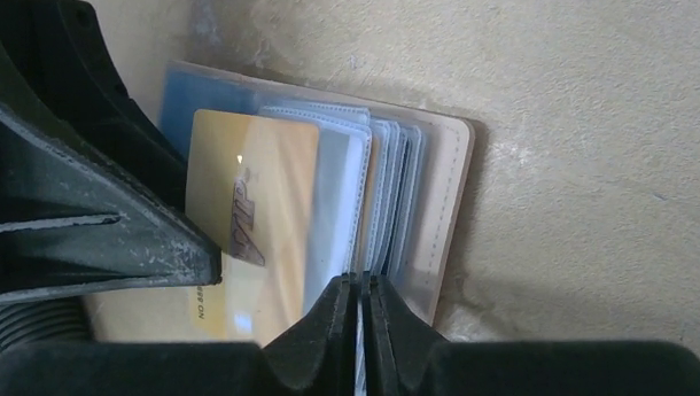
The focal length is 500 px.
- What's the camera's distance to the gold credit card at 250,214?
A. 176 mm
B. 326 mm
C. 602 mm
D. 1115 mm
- A
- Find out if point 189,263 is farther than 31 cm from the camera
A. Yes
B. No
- B
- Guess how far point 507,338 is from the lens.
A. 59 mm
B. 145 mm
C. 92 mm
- B
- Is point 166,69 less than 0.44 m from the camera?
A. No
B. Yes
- B
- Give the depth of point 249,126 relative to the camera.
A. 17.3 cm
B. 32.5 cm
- A
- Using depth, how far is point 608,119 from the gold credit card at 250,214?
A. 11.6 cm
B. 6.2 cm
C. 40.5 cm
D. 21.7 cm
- A
